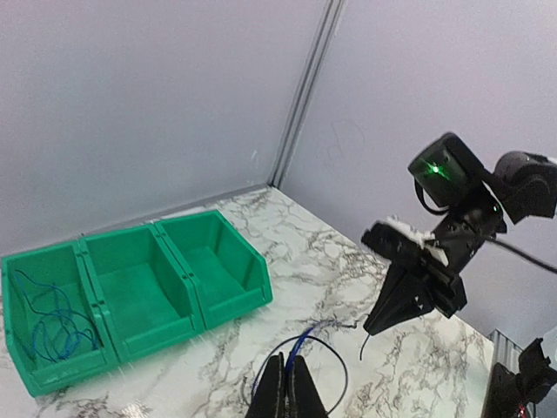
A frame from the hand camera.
distance camera to the surface at (246, 313) - 403 millimetres.
additional distance the surface at (500, 71) beyond the surface at (522, 160) - 184 millimetres.
camera depth of the surface at (461, 356) - 454 millimetres.
